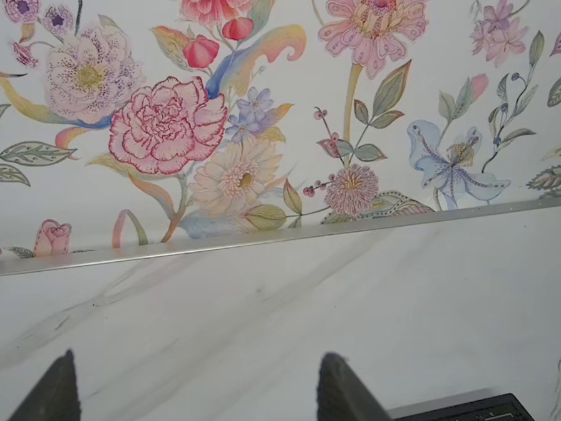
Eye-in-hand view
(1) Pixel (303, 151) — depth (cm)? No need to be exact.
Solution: approx. 63 cm
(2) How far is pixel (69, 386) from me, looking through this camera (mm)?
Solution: approx. 86 mm
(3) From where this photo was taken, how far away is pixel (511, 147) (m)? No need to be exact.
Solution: approx. 0.77 m
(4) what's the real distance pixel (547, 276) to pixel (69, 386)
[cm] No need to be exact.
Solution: approx. 69 cm
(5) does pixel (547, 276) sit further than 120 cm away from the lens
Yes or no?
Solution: no
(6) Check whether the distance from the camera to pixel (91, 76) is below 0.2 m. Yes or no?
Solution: no
